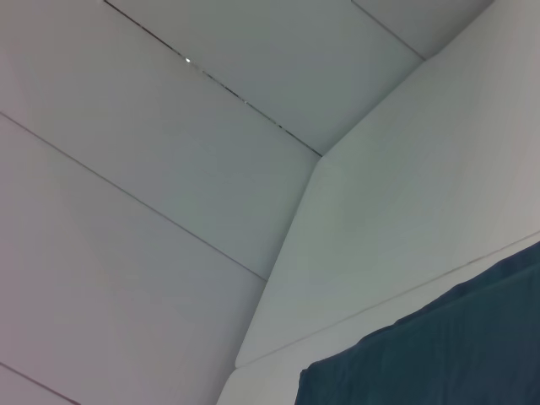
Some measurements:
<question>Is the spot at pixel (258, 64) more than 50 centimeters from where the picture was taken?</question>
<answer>Yes</answer>
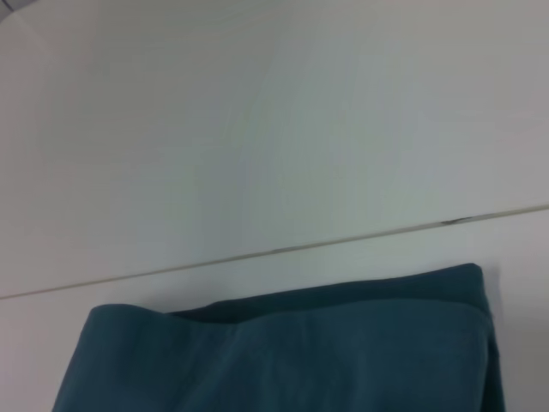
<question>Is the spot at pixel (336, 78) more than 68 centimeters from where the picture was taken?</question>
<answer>No</answer>
